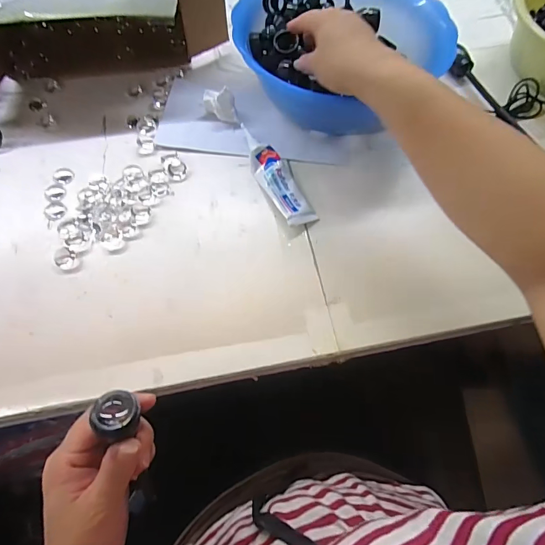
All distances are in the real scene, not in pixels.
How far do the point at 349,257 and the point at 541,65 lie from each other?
35.5cm

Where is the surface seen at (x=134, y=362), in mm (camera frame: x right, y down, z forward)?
(-123, 80, 343)

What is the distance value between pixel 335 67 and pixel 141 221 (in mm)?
244

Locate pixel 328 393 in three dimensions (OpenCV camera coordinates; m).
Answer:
(0.116, 0.251, 0.796)

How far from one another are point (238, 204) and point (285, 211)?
5.5 centimetres

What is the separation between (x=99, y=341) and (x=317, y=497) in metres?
0.245

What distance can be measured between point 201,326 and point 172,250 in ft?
0.295

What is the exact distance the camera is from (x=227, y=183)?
1.419 feet

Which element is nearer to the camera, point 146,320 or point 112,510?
point 112,510

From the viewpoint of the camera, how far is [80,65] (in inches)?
20.43

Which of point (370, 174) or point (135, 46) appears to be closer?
point (370, 174)

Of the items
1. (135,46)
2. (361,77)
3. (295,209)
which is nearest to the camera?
(361,77)

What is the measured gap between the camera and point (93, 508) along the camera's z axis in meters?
0.238

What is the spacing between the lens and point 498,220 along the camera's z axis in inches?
10.76

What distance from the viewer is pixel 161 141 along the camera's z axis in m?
0.456

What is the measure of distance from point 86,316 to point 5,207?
0.168m

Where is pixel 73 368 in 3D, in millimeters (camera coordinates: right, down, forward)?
(-175, 84, 340)

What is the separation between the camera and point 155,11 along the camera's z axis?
0.421 meters

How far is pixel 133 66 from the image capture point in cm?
51.8

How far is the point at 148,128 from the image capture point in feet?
1.526

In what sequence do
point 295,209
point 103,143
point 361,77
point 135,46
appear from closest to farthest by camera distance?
point 361,77 → point 295,209 → point 103,143 → point 135,46

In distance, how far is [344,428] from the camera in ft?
2.564

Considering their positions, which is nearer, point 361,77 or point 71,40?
point 361,77
